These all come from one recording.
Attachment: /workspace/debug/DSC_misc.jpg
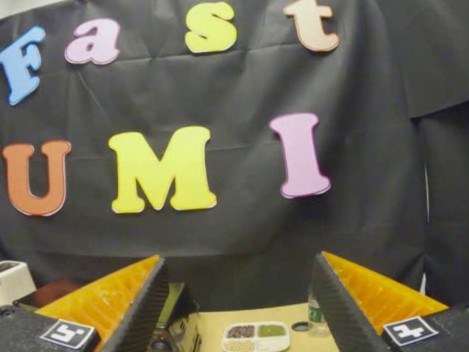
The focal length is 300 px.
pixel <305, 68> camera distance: 0.972m
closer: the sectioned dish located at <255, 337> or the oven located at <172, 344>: the oven
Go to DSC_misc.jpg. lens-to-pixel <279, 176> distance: 0.928m
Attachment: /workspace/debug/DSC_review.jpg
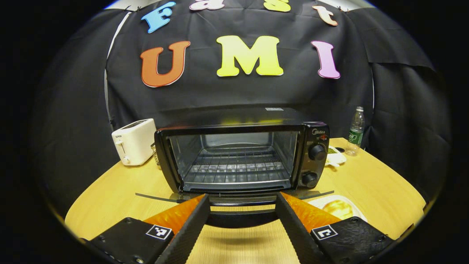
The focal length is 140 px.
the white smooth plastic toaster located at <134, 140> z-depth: 0.399m
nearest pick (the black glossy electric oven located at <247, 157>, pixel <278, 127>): pixel <278, 127>
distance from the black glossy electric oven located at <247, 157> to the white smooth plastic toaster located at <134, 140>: 0.388m
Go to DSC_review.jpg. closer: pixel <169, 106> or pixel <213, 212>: pixel <213, 212>
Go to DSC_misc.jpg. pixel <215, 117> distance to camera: 0.968m
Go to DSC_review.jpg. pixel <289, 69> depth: 0.600m
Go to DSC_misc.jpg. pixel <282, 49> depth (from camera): 0.969m
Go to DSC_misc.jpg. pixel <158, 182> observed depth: 0.930m
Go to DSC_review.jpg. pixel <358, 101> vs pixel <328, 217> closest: pixel <328, 217>
